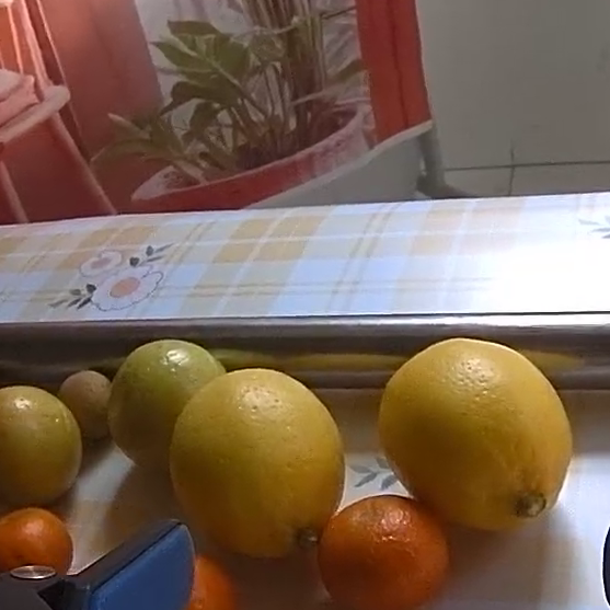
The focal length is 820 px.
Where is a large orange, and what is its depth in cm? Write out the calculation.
Position in the image: (383, 548)
Edges: (320, 572), (446, 541)
Size in pixels = √((446 − 320)² + (572 − 541)²) = 130 px
Real size ≈ 3.6 cm
Distance = focal length × real size / size in pixels = 820 × 3.6 / 130 = 22.7 cm
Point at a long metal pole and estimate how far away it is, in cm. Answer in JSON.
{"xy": [585, 349], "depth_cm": 27.6}
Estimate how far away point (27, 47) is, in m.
0.829
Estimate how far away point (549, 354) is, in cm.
28.0
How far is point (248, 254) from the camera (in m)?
0.413
